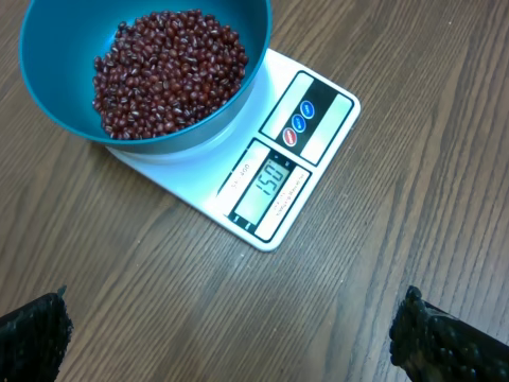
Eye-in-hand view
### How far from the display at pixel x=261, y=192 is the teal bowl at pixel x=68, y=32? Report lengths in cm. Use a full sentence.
The distance separating the teal bowl at pixel x=68, y=32 and the display at pixel x=261, y=192 is roughly 19.2 cm.

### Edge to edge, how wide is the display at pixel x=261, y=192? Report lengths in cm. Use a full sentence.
The width across the display at pixel x=261, y=192 works out to 2.1 cm.

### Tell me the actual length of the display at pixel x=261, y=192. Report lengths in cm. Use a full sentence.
The longest visible dimension of the display at pixel x=261, y=192 is 5.1 cm.

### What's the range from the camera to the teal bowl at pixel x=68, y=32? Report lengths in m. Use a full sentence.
In this image, the depth of the teal bowl at pixel x=68, y=32 is roughly 0.260 m.

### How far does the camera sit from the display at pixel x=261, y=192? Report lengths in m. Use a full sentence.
The camera is separated from the display at pixel x=261, y=192 by 0.274 m.

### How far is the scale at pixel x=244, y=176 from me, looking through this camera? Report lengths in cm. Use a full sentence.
The camera sees the scale at pixel x=244, y=176 at a depth of 27.7 cm.

